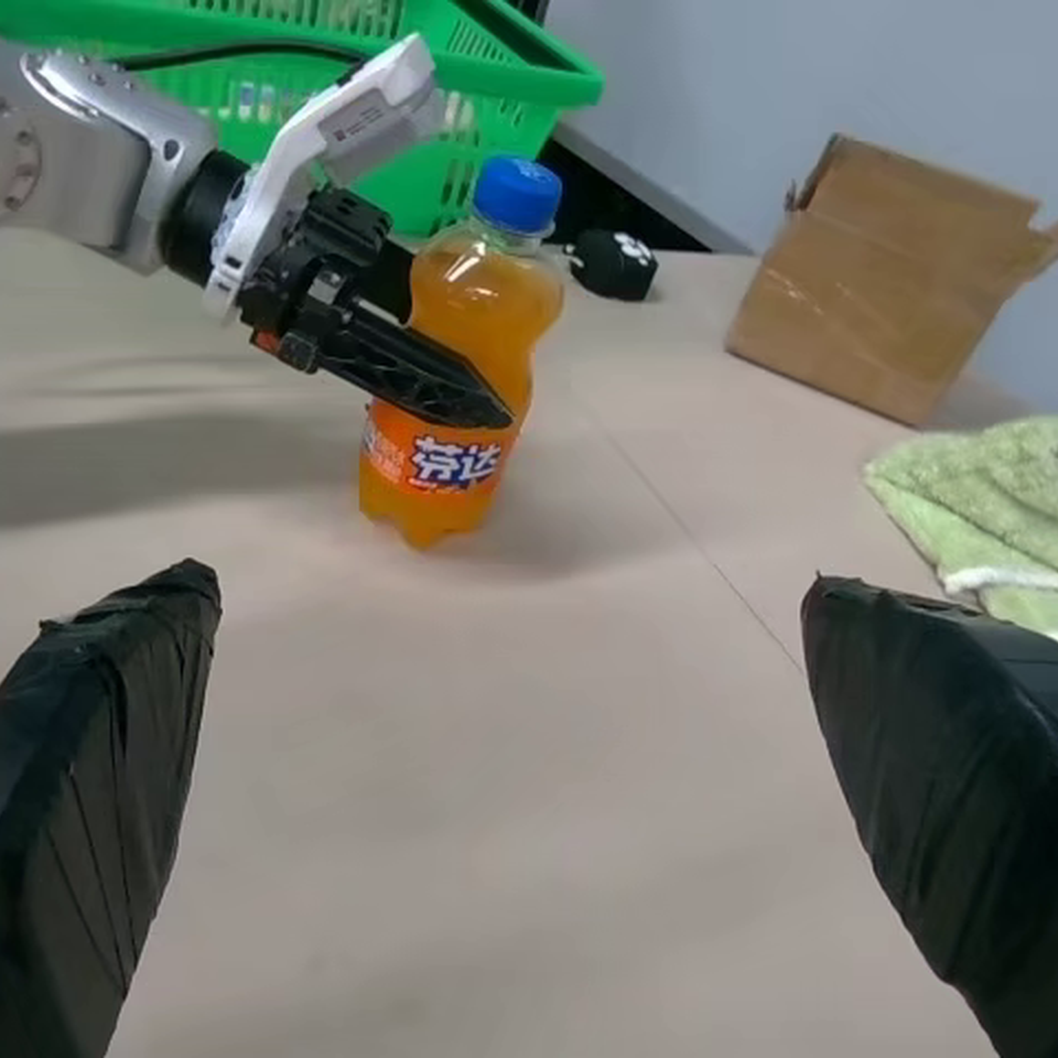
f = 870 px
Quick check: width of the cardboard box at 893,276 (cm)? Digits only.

13.1

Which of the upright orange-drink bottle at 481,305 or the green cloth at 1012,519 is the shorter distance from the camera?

upright orange-drink bottle

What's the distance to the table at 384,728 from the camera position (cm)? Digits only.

28.9

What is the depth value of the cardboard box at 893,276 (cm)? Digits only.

50.5

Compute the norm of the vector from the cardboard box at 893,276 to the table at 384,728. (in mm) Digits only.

420

